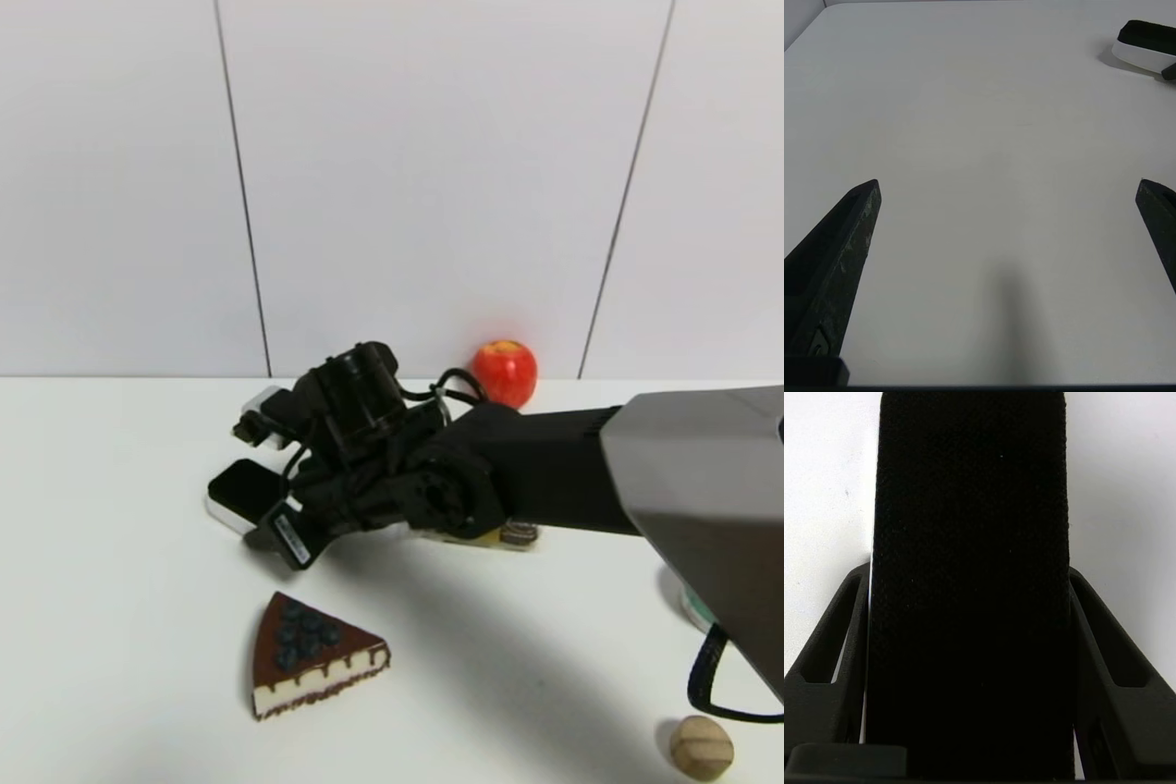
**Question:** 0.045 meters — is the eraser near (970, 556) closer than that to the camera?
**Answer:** No

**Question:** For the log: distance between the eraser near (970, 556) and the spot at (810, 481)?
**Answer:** About 0.076 meters

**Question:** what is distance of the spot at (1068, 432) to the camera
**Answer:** About 0.143 meters

